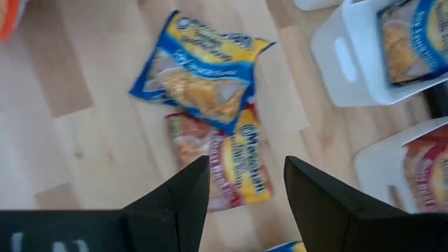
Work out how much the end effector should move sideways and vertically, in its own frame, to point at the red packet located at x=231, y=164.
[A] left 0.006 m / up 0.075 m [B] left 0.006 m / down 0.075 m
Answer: [B]
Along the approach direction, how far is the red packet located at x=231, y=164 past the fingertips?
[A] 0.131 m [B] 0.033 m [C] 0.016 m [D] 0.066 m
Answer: [A]
